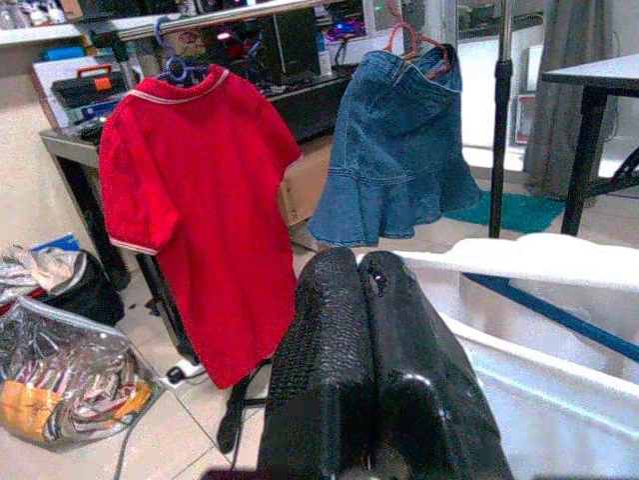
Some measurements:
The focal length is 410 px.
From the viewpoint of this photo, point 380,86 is 65.1 cm away.
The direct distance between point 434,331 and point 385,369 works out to 1.1 cm.
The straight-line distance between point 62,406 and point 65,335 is 17.8 cm.
